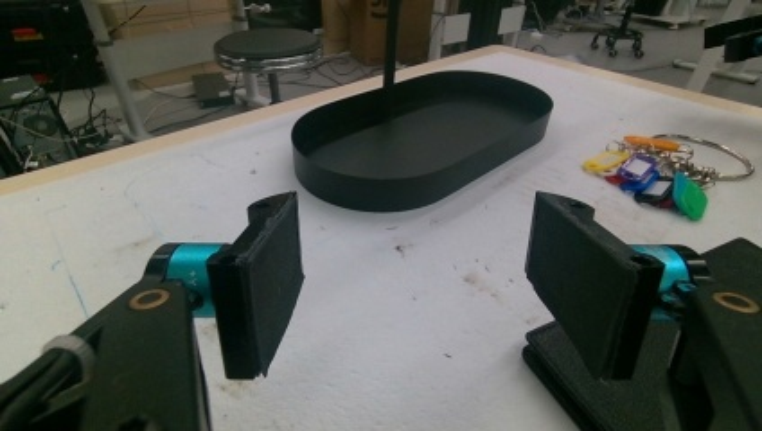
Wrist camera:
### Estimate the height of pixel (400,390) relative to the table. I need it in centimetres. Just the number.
0.0

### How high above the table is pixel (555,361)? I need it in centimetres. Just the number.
1.6

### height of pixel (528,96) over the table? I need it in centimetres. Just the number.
2.0

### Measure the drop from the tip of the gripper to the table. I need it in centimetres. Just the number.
10.4

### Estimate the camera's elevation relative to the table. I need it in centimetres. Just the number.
17.9

